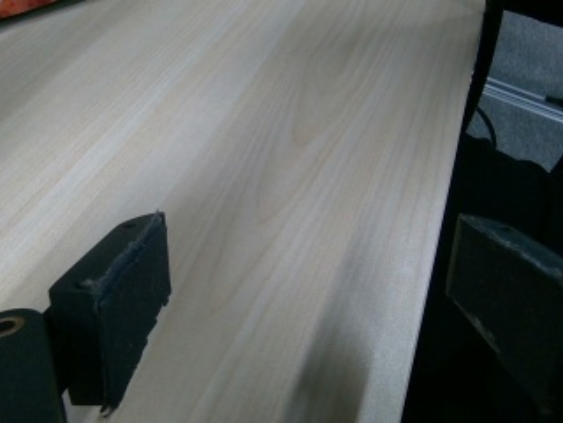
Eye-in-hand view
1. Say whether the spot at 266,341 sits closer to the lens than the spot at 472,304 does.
No
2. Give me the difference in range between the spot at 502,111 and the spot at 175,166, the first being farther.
38.4 inches
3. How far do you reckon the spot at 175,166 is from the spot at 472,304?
4.7 inches
